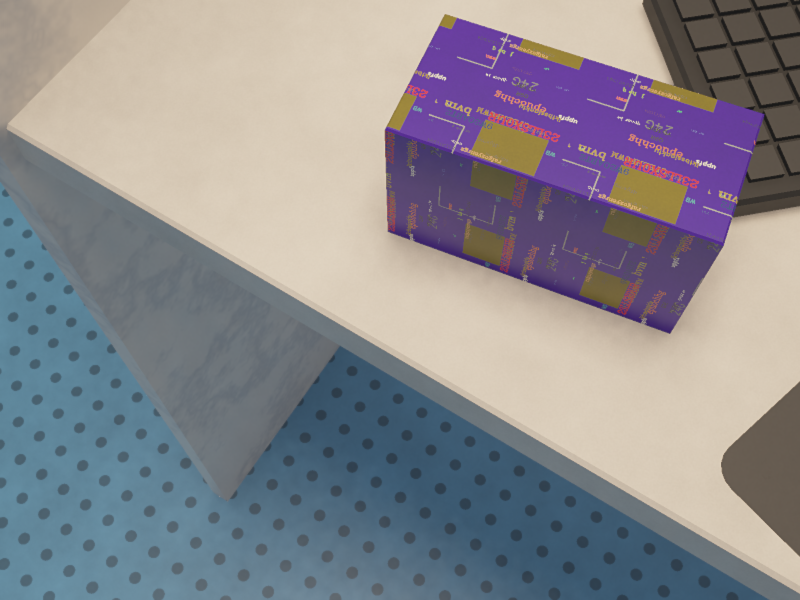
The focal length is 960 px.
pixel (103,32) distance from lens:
0.487 m
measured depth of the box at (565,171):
0.355 m
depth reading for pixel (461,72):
0.376 m
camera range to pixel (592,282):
0.400 m
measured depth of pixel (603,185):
0.352 m
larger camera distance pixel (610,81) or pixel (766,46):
pixel (766,46)
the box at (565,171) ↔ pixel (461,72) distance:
0.059 m
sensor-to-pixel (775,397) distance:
0.399 m
